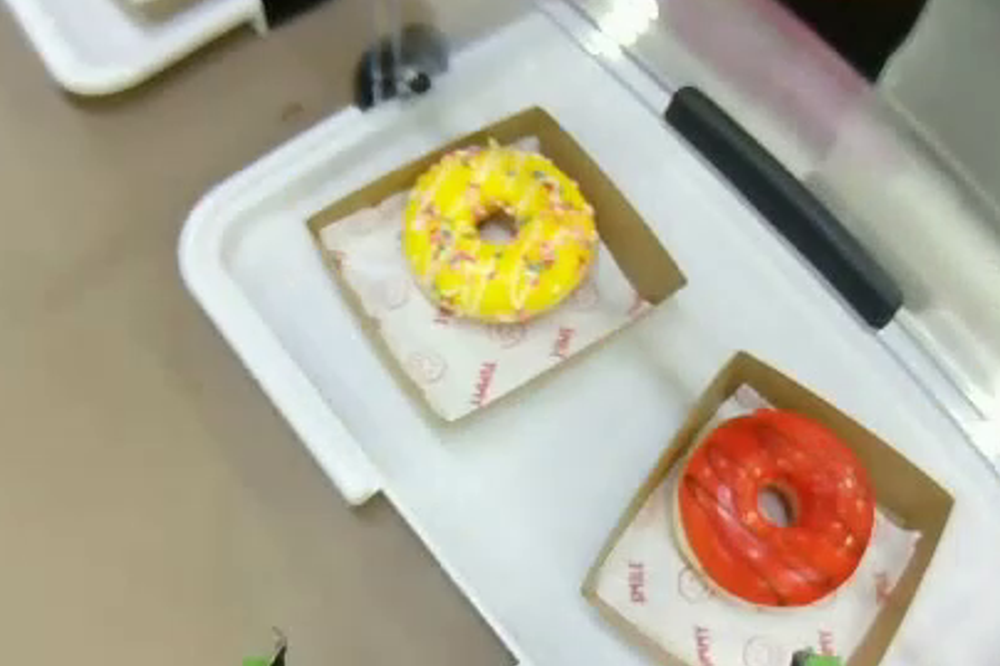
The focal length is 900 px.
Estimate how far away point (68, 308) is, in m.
0.43
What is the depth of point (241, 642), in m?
0.39
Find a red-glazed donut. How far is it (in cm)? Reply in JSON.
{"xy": [771, 563], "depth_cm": 37.6}
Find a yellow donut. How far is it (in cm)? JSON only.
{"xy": [488, 283], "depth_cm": 41.6}
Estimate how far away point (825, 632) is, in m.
0.40
